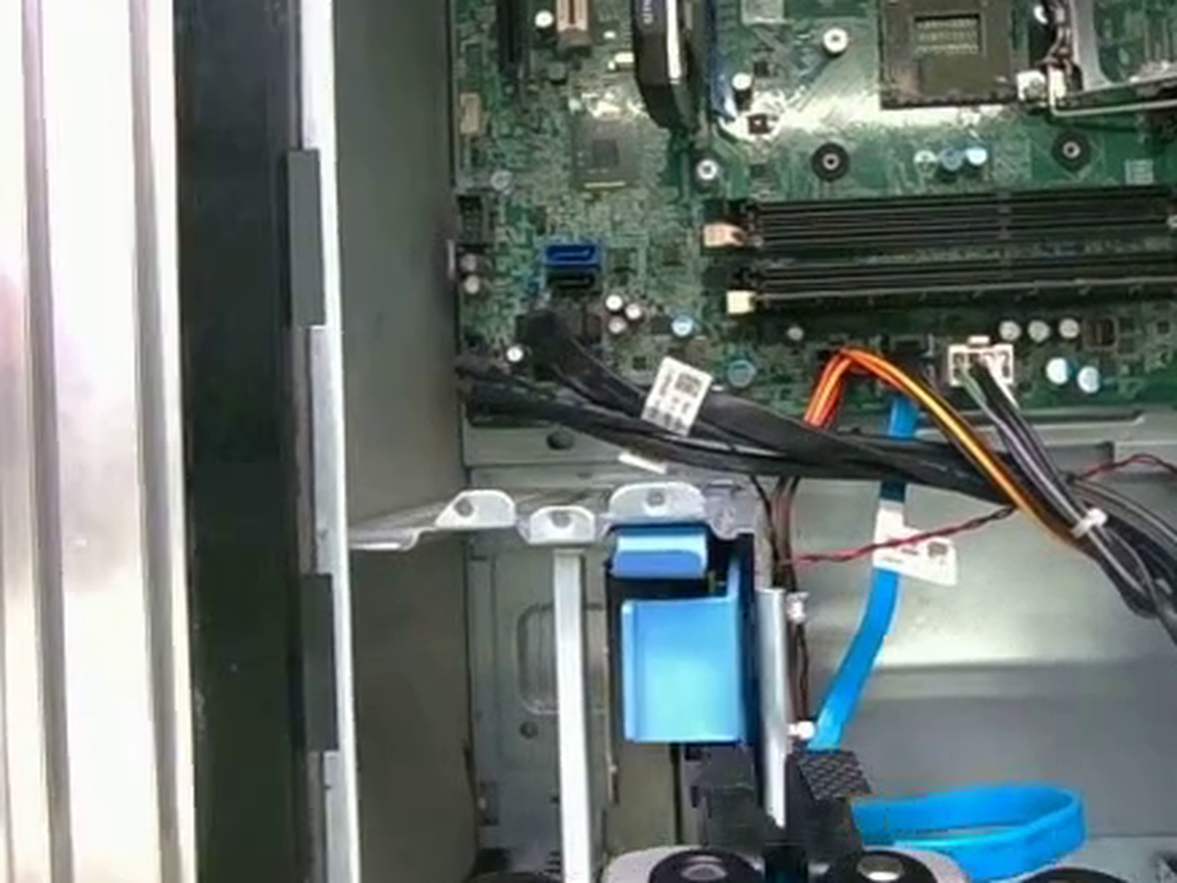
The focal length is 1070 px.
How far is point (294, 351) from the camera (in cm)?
18.9
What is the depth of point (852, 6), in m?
0.338
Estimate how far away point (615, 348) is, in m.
0.338
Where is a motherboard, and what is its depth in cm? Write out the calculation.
Pixel: (768, 122)
Endpoints: (459, 71), (1148, 71)
Size in pixels = 1148 - 459 = 689 px
True size ≈ 21.7 cm
Depth = focal length * true size / size in pixels = 1070 * 21.7 / 689 = 33.7 cm
